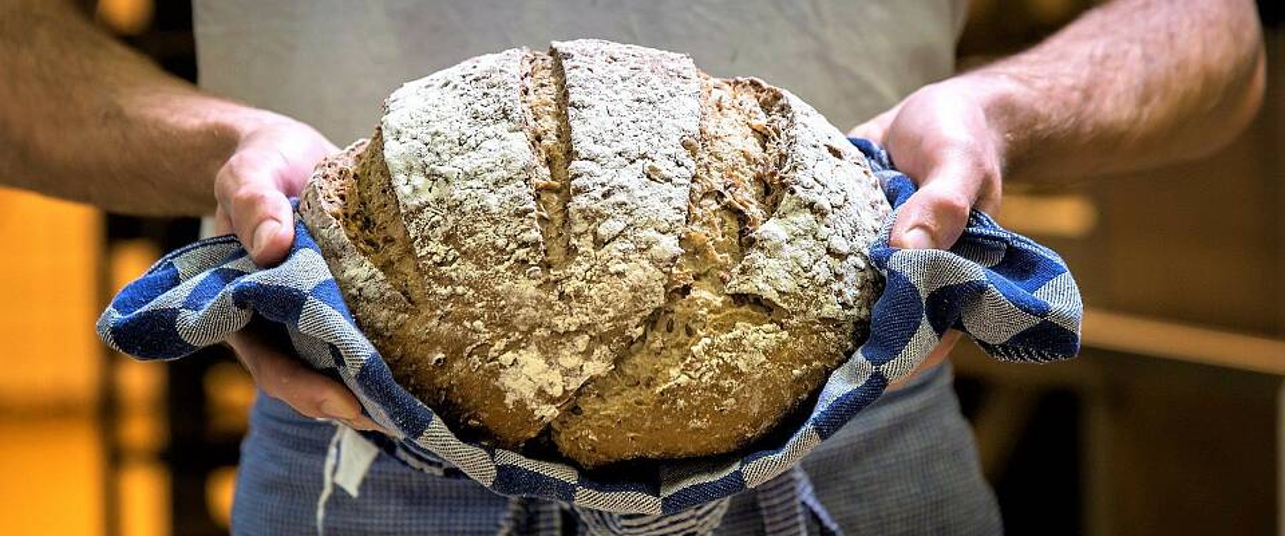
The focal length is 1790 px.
Checking: how far is the blue and white checkered towel from my camera right now? 84.0 cm
Answer this for the image: the round bread loaf located at (601,249) closer to the camera than the spot at (98,117)? Yes
Check whether the distance from the camera to the spot at (356,264) exceeds 40 cm. Yes
How far into the scene is the spot at (588,203), counting from the camera? 87.8 cm
Distance from the blue and white checkered towel located at (332,341) to the spot at (588,203)? 14.1 cm
How far does the round bread loaf located at (601,249) sit from the spot at (98,117)? 45.0 cm
In the actual world, the spot at (293,444) is how far from the spot at (356,264)? 25.7 cm
